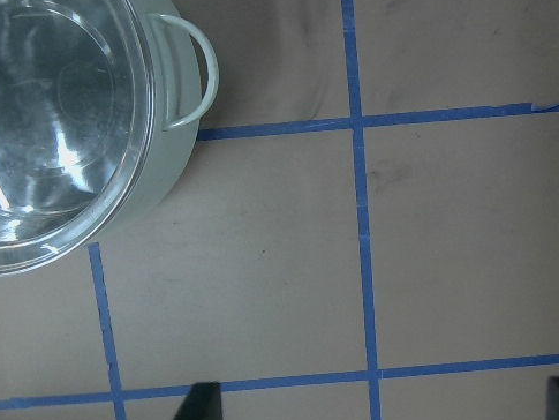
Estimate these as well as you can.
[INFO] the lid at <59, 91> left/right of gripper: Left
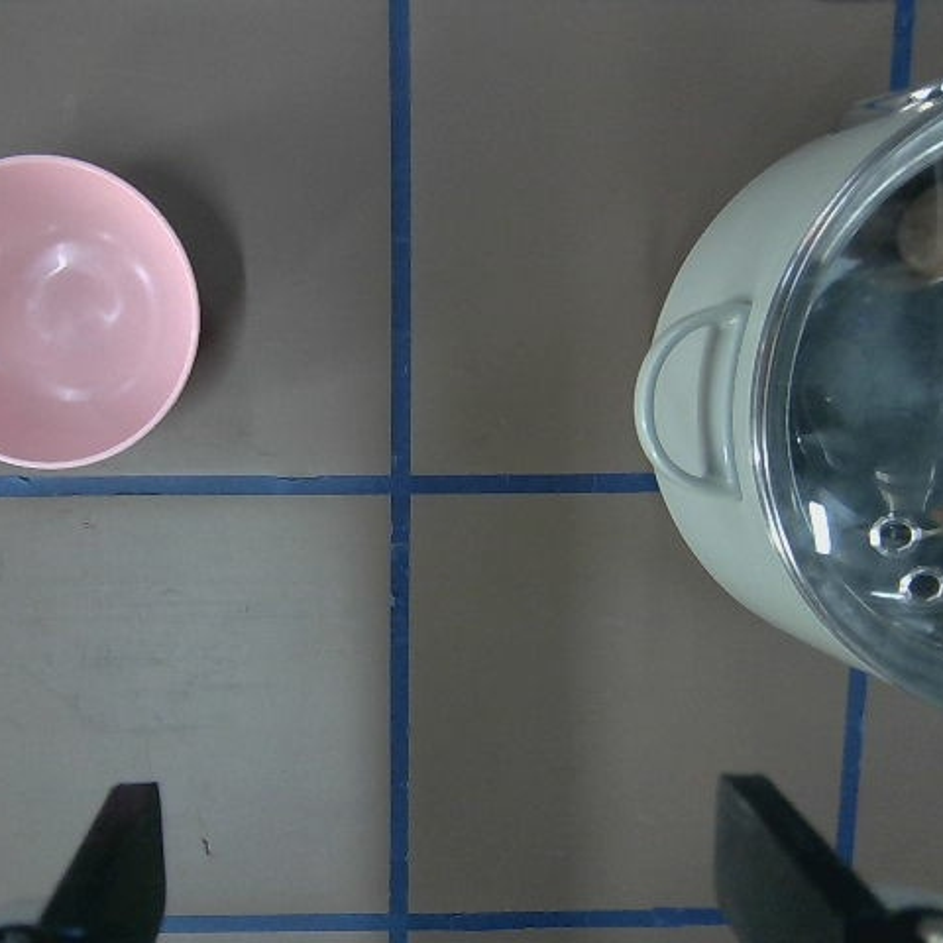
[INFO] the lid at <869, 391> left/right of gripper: Right
